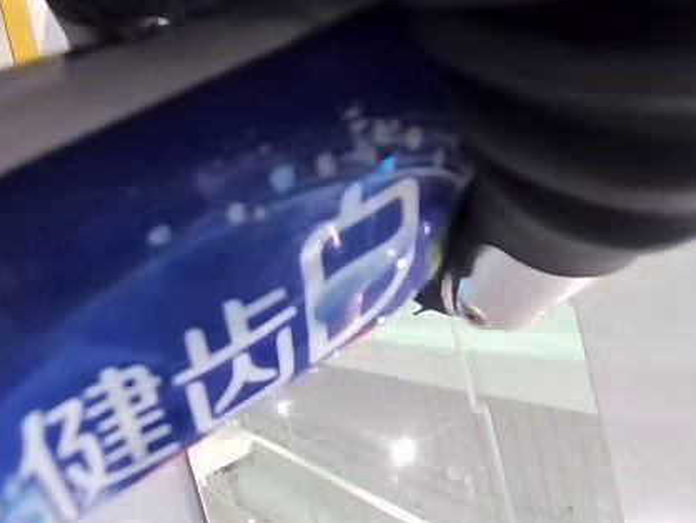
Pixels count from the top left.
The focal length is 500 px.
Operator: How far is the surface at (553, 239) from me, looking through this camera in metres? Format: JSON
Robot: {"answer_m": 0.081}
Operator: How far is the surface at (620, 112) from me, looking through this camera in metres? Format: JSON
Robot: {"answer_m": 0.059}
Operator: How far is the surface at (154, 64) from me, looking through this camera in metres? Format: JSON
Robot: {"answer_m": 0.060}
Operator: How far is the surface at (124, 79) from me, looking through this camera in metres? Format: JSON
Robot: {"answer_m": 0.059}
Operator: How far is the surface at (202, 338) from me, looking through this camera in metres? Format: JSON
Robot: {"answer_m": 0.066}
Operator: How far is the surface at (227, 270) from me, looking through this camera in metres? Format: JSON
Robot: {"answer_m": 0.063}
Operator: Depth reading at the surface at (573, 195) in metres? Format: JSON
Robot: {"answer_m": 0.072}
